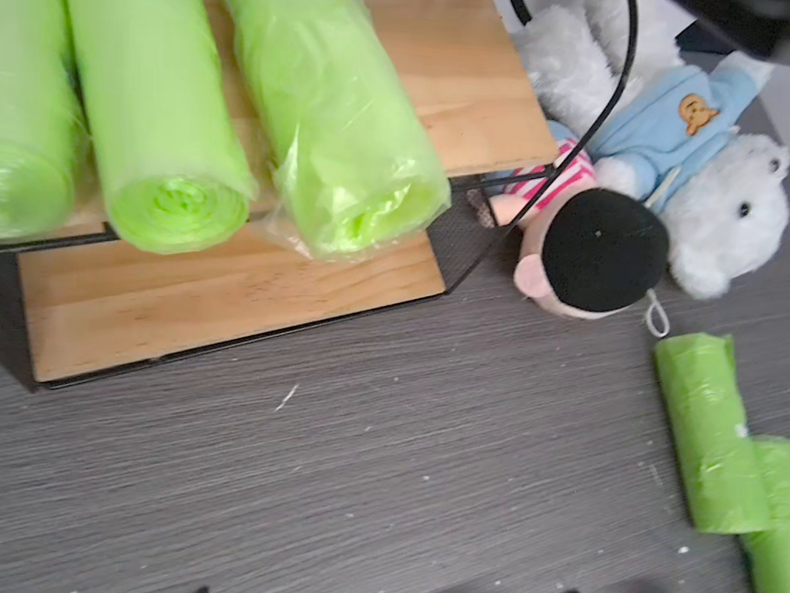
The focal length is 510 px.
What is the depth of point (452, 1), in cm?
29.1
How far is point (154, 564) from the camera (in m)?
0.304
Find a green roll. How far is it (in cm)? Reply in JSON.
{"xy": [357, 166], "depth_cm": 18.1}
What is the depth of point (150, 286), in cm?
34.2
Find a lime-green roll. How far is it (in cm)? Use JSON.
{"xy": [178, 182], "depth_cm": 16.2}
